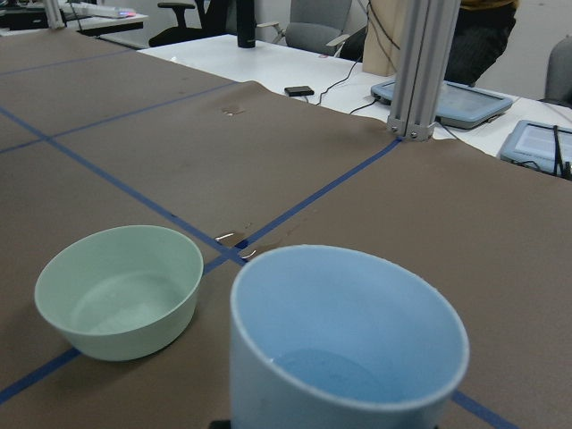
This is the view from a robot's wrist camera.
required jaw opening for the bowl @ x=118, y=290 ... 110 mm
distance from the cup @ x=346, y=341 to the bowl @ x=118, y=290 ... 247 mm
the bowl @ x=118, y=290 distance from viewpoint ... 346 mm
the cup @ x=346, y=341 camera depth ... 163 mm
